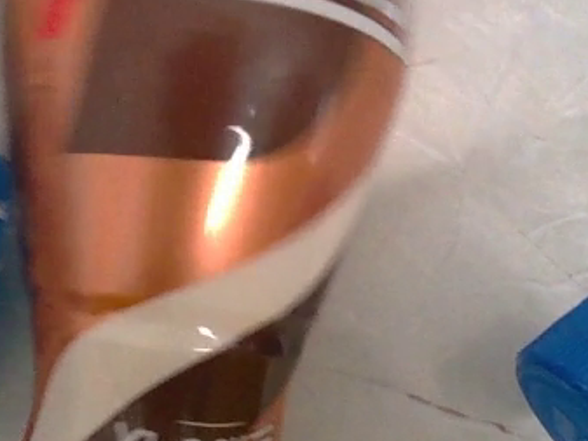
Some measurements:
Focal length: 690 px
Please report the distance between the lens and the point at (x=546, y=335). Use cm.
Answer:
9.1 cm
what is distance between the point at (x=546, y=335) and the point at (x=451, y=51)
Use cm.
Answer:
6.0 cm
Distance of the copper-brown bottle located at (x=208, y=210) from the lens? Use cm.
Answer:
7.1 cm
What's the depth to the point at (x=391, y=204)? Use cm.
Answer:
12.3 cm
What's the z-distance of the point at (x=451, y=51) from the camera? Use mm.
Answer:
130 mm
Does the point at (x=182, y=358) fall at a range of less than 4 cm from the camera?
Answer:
No
